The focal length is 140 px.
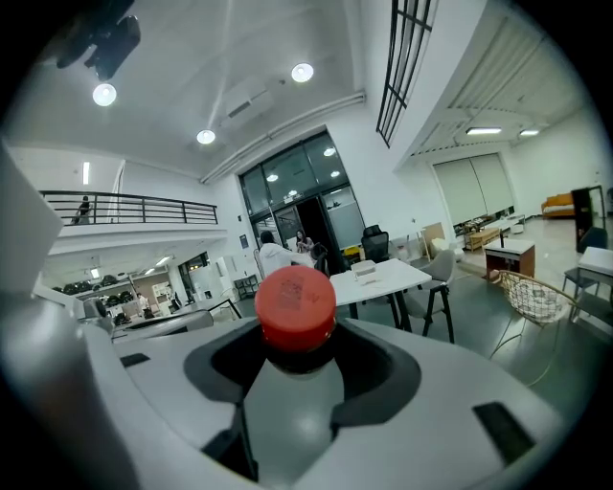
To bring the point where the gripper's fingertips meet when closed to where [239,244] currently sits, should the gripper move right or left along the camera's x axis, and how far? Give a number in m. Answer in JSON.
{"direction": "left", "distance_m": 2.171}

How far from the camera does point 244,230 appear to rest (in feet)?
15.184

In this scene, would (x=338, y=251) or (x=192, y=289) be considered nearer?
(x=338, y=251)

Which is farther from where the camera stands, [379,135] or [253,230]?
[253,230]

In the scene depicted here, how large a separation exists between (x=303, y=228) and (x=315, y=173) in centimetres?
173.1

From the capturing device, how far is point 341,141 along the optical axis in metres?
3.500

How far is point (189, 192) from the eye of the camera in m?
3.986

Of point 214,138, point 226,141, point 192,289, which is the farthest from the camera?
point 192,289

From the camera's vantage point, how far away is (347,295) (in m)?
0.899

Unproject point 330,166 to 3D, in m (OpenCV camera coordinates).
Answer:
(0.825, -2.488, 3.945)

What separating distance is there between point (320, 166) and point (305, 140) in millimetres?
1113

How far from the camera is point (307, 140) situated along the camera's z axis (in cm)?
404.9

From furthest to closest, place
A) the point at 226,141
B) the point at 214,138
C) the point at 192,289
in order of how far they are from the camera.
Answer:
the point at 192,289, the point at 226,141, the point at 214,138

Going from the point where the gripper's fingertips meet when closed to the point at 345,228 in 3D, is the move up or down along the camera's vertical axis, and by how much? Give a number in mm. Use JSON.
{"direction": "up", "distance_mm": 644}

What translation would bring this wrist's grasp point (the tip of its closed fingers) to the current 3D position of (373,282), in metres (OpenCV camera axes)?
(0.493, 0.183, 0.831)

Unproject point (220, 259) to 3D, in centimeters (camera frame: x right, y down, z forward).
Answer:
(-285.4, 37.5, 461.1)

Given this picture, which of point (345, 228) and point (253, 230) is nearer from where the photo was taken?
point (345, 228)

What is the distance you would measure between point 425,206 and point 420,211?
0.715 ft

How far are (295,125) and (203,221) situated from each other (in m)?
4.291

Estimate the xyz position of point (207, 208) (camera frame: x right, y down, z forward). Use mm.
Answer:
(-3469, -1482, 4580)

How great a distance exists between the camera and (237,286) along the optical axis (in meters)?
4.666

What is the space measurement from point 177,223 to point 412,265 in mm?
6239

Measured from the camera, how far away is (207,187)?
4728 millimetres

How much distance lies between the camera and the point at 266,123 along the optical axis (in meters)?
3.649

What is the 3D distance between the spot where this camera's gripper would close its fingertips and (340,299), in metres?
0.853

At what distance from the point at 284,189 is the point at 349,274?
3926 millimetres

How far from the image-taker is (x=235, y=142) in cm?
391.8
